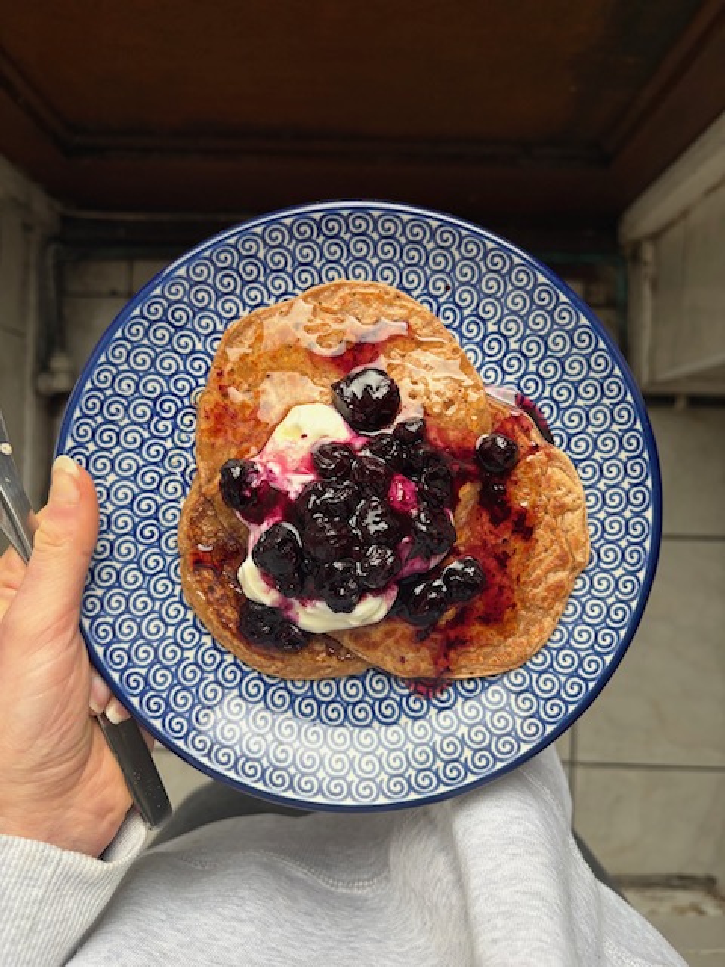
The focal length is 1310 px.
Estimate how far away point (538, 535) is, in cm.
50.1
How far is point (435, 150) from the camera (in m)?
0.654
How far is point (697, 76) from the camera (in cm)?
56.9
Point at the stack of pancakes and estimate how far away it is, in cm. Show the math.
Position in the image: (453, 423)
Edge pixels: (227, 333), (544, 641)
Size in the image = √((544 - 227)² + (641 - 333)²) = 442 px
True size ≈ 16.7 cm
Distance from the camera = focal length · true size / size in the image = 1310 · 16.7 / 442 = 49.5 cm
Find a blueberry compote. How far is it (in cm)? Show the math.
Position in the image: (372, 522)
Edge pixels: (251, 555), (520, 458)
Size in the image = √((520 - 251)² + (555 - 458)²) = 286 px
True size ≈ 10.4 cm
Distance from the camera = focal length · true size / size in the image = 1310 · 10.4 / 286 = 47.6 cm
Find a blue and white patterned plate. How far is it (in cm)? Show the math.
Position in the image: (372, 706)
Edge pixels: (295, 801), (408, 207)
Size in the image = √((408 - 295)² + (801 - 207)²) = 605 px
True size ≈ 22.9 cm
Distance from the camera = focal length · true size / size in the image = 1310 · 22.9 / 605 = 49.6 cm
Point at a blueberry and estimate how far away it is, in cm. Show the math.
Position in the image: (280, 558)
Edge pixels: (272, 525), (290, 596)
Size in the image = √((290 - 272)² + (596 - 525)²) = 73 px
True size ≈ 2.6 cm
Distance from the camera = focal length · true size / size in the image = 1310 · 2.6 / 73 = 46.7 cm
